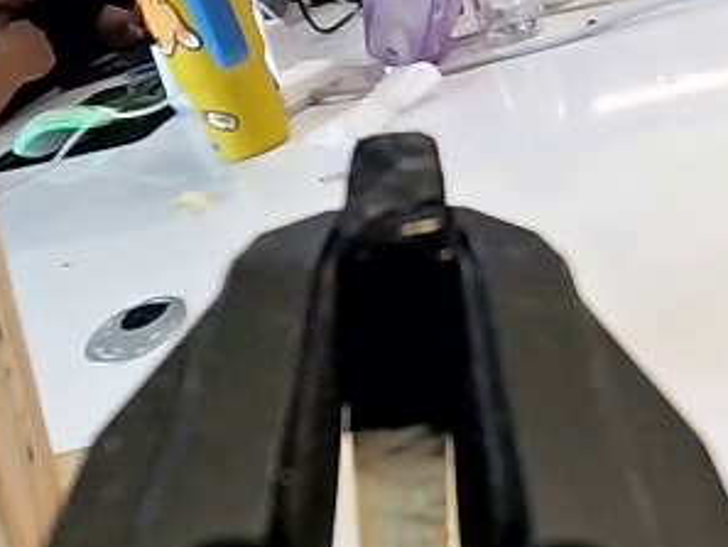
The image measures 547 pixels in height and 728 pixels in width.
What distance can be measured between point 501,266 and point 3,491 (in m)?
0.210

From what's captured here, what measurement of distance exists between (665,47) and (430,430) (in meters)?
0.552

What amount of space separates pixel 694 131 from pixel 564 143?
77mm

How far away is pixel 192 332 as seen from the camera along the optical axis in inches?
2.96

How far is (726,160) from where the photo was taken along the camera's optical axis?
387mm

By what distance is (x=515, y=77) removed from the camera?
60.1 cm

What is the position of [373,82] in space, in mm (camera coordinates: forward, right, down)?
(712, 10, -187)

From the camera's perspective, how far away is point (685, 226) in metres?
0.349

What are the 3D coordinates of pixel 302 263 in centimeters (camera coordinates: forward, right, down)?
(8.2, -0.7, -0.1)

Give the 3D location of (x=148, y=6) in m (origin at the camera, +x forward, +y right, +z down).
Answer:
(0.581, -0.173, -0.214)

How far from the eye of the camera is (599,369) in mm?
67

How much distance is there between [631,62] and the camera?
0.550 metres

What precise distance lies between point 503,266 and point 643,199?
0.331 m

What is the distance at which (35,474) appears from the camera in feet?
0.813

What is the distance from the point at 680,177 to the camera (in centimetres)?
38.7

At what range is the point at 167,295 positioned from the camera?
0.455 metres
